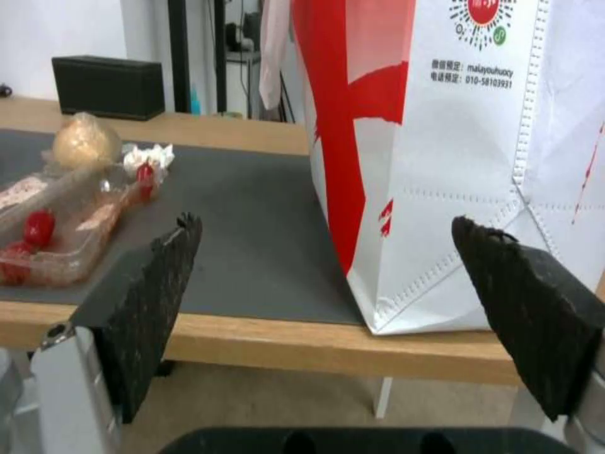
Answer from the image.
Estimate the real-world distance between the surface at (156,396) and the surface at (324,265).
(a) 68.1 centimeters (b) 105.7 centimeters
b
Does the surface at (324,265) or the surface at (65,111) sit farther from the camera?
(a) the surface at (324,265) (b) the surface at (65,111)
b
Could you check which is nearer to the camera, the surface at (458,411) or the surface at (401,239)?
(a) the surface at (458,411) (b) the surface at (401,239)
b
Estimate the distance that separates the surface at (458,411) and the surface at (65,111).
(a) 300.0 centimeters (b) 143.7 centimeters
b
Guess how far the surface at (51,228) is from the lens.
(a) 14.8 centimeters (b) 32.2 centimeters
b
